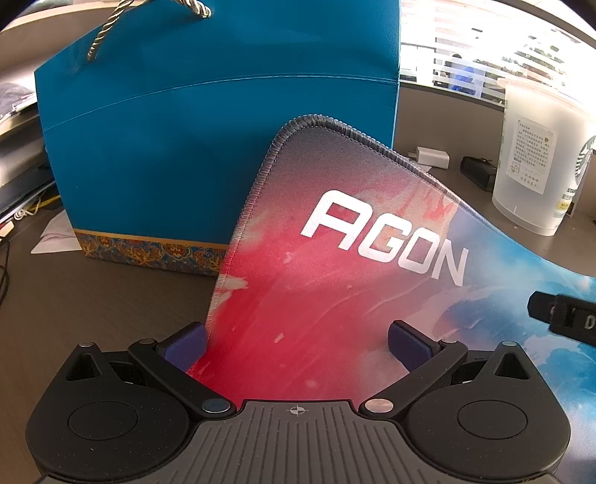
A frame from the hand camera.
[request] How far is the spot at pixel (172, 234) from where the picture was taken (cm)? Return JSON.
[reply] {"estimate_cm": 17.4}
[request] How far is the blue gift bag at pixel (186, 149) from where the picture was taken (cm)? Return JSON.
[reply] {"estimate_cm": 13.4}
[request] How far is the spot at pixel (334, 137) from where the picture was taken (cm)? Return JSON.
[reply] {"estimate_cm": 10.9}
[request] How far is the spot at pixel (251, 21) from where the picture was taken (cm)? Return JSON.
[reply] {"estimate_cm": 8.8}
[request] How far is the spot at pixel (210, 349) from where the picture was taken (cm)? Return JSON.
[reply] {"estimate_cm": 14.2}
[request] How far is the spot at pixel (391, 54) from where the picture was taken (cm)? Return JSON.
[reply] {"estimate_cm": 9.2}
[request] Can you estimate how far the spot at pixel (334, 137) is from the blue gift bag at pixel (186, 149) (cm)? Return JSON.
[reply] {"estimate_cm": 8.0}
[request] What distance is the spot at pixel (102, 86) from the camera at (cm)? Return JSON.
[reply] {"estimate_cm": 11.0}
